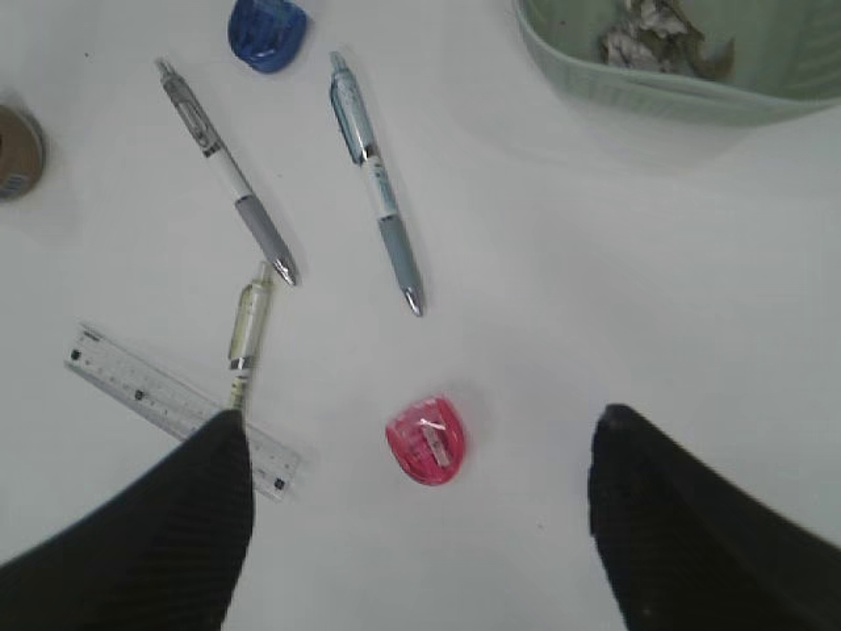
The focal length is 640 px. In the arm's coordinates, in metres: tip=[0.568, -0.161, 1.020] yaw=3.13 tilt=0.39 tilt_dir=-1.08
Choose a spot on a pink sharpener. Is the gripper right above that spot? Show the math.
Pink sharpener: at (425, 437)
Where the gripper would land: (492, 301)
Error right in the image ≈ -0.033 m
Error up in the image ≈ -0.069 m
Image right, in the arm's axes = (cos(yaw), sin(yaw)) = (cos(3.13), sin(3.13)) = (-1.000, 0.012)
Image up, in the arm's axes = (-sin(yaw), cos(yaw)) = (-0.012, -1.000)
Move = error right × image right + error up × image up = -0.033 × (-1.000, 0.012) + (-0.069) × (-0.012, -1.000) = (0.034, 0.069) m
Target = tip + move = (0.568, -0.161) + (0.034, 0.069) = (0.602, -0.092) m
Length of the move = √(0.034² + 0.069²) = 0.077 m
Lined up (within 0.02 m)? 0.077 ≥ 0.02, so no
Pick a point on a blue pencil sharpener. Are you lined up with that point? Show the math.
Blue pencil sharpener: at (267, 29)
Where the gripper would land: (492, 301)
Error right in the image ≈ -0.123 m
Error up in the image ≈ 0.147 m
Image right, in the arm's axes = (cos(yaw), sin(yaw)) = (cos(3.13), sin(3.13)) = (-1.000, 0.012)
Image up, in the arm's axes = (-sin(yaw), cos(yaw)) = (-0.012, -1.000)
Move = error right × image right + error up × image up = -0.123 × (-1.000, 0.012) + 0.147 × (-0.012, -1.000) = (0.121, -0.148) m
Target = tip + move = (0.568, -0.161) + (0.121, -0.148) = (0.689, -0.309) m
Length of the move = √(0.121² + (-0.148)²) = 0.191 m
Lined up (within 0.02 m)? 0.191 ≥ 0.02, so no
